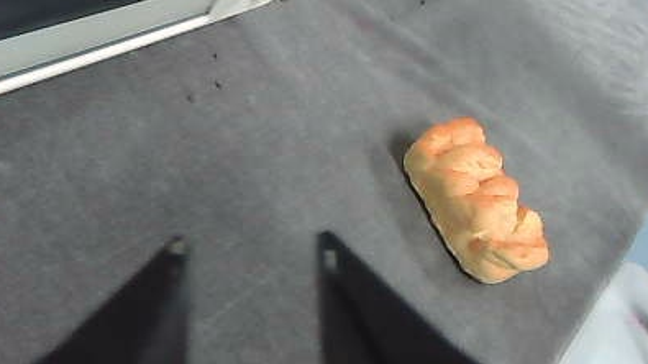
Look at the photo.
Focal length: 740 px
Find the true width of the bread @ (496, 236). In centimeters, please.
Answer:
roughly 5.6 centimeters
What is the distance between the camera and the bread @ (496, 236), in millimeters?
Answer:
roughly 448 millimeters
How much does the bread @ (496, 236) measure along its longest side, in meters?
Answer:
roughly 0.101 meters
